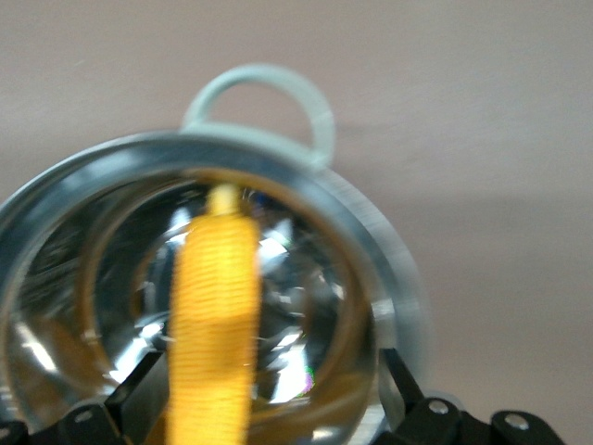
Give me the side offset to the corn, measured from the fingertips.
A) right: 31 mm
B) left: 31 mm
B) left: 31 mm
